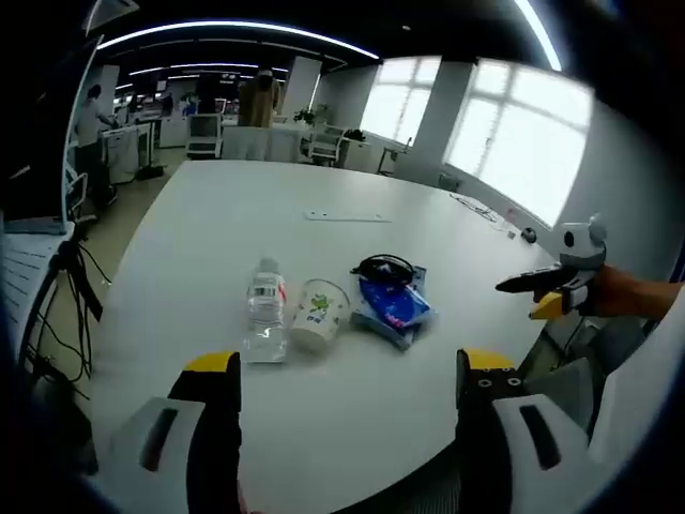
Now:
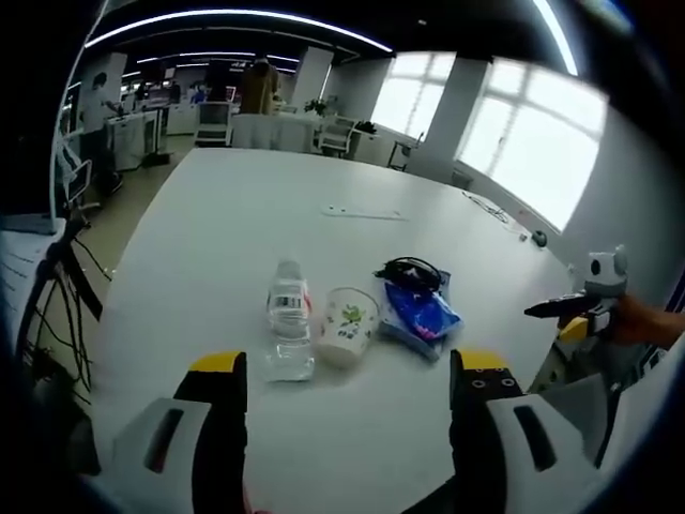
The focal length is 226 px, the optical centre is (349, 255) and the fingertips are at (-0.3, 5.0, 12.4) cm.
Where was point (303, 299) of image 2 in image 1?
[277, 289]
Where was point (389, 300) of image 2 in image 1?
[362, 293]
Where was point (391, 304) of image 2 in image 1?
[364, 297]
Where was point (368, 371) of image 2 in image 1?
[340, 355]
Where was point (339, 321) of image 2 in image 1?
[309, 308]
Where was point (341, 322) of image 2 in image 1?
[310, 309]
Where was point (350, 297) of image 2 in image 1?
[320, 287]
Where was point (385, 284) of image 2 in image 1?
[359, 279]
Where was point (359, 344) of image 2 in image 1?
[327, 328]
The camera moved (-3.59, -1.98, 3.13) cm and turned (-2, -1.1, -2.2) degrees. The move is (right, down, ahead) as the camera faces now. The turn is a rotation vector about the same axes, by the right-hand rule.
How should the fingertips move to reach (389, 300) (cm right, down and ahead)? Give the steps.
In image 1: (362, 293)
Lens distortion: small
Without the rotation = (362, 293) rotated by (2, 1.1, 2.2) degrees = (365, 286)
Parallax in x = 365 - 389 = -24 px
Pixels from centre = 365 - 349 = 16 px
Depth = (focal length × move right - pixels from centre × move ahead) / parallax = (226 × (-3.59) - 16 × 3.13) / (-24) = (-811.34 - 50.08) / (-24) = -861.42 / (-24) = 35.9 cm
Right of the camera ≈ 6.4 cm
Down from the camera ≈ 7.3 cm
From the fingertips = (right, down, depth) - fingertips = (6.4, 7.3, 35.9) - (-0.3, 5.0, 12.4) = (6.7, 2.3, 23.5) cm
If I closed now, would that point be between the fingertips? no
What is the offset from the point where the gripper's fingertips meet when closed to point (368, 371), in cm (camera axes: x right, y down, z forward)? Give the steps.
In image 1: (340, 355)
Lens distortion: too large to triangulate
Depth ≈ 25.6 cm
Right of the camera ≈ 2.4 cm
Down from the camera ≈ 14.5 cm
From the fingertips = (right, down, depth) - fingertips = (2.4, 14.5, 25.6) - (-0.3, 5.0, 12.4) = (2.7, 9.5, 13.2) cm
If I closed now, would that point be between the fingertips? no
